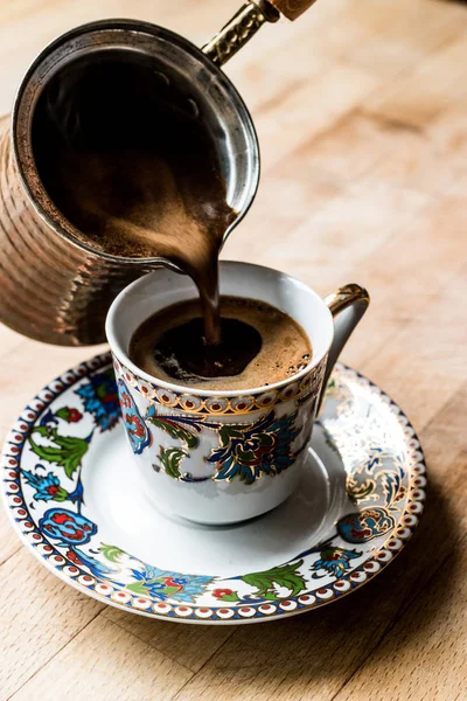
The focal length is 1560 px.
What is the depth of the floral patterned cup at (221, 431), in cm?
42.2
